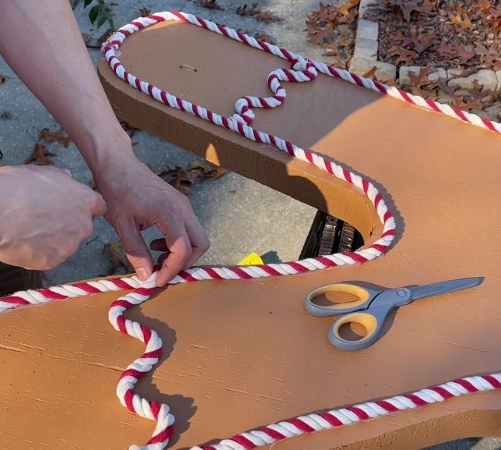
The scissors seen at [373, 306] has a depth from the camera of 0.98 m.
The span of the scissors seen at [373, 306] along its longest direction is 0.19 m.
